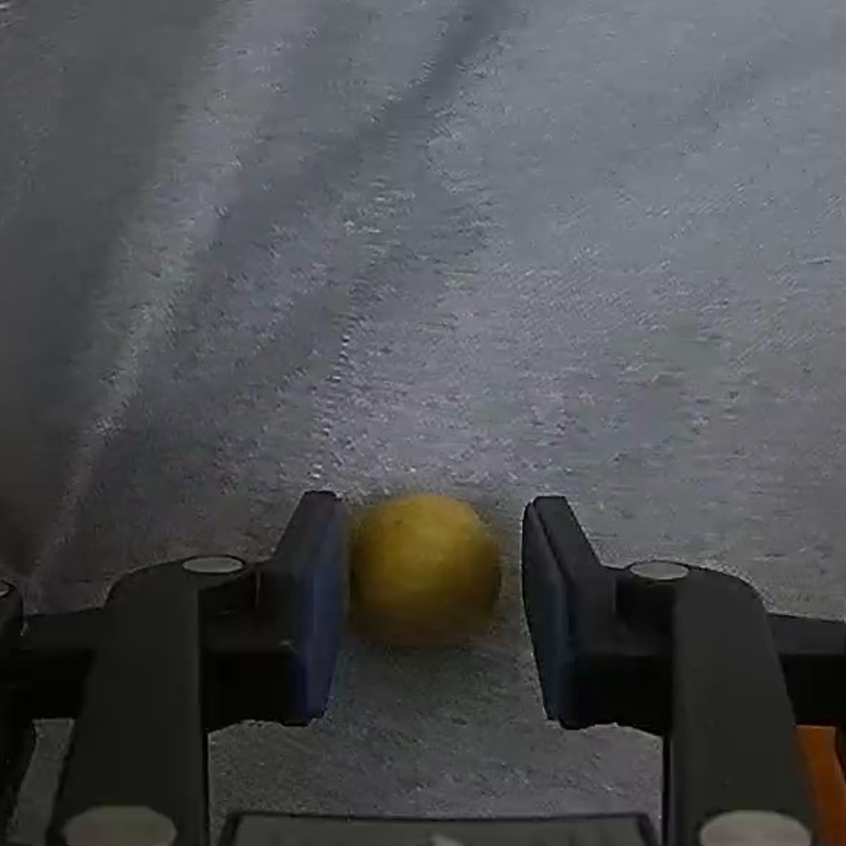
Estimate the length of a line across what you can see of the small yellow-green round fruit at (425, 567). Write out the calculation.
Actual span ≈ 2.5 cm
Edge pixels: (425, 494), (425, 645)
Span in the image = 645 − 494 = 151 px
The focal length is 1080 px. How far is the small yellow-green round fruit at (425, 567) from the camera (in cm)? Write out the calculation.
Depth = focal length × actual span ÷ span in the image = 1080 × 2.5 ÷ 151 = 17.9 cm
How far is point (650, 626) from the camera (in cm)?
10.7
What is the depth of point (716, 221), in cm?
22.4
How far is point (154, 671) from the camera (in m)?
0.08
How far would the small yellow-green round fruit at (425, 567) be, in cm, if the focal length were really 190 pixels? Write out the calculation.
Depth = focal length × actual span ÷ span in the image = 190 × 2.5 ÷ 151 = 3.1 cm
